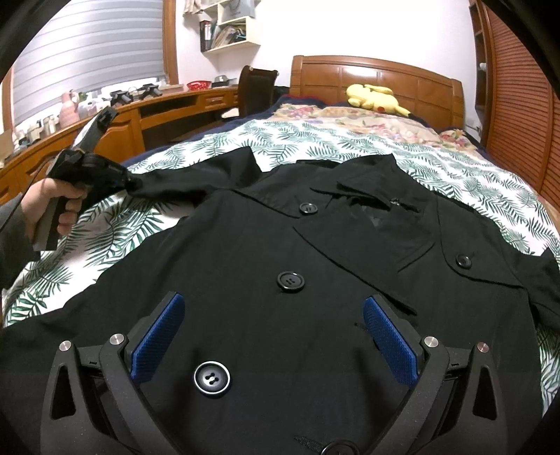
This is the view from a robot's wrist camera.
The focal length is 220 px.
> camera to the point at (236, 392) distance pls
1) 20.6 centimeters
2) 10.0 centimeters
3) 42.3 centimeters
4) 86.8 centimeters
2
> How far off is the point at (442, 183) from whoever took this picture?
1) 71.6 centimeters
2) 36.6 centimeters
2
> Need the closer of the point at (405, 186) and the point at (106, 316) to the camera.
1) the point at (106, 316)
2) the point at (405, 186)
1
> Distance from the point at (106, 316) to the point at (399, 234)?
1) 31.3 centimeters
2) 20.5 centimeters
1
